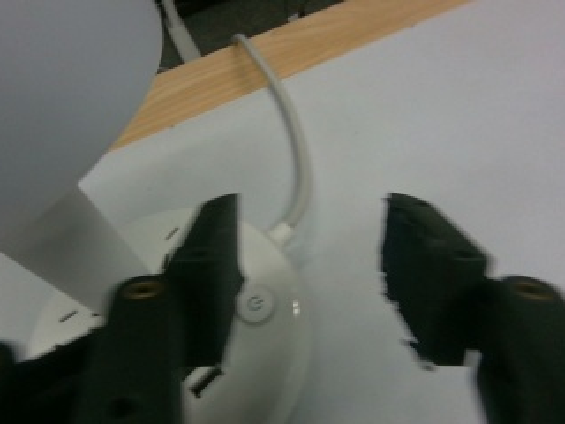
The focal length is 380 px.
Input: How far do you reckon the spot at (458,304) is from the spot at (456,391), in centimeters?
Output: 10.1 cm
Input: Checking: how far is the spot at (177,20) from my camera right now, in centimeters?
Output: 150.4 cm
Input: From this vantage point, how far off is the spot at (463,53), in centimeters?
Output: 26.9 cm
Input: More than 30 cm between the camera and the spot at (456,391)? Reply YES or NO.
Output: NO
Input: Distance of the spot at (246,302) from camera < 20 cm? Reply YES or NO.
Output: YES
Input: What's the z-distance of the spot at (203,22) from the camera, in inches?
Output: 59.5 in
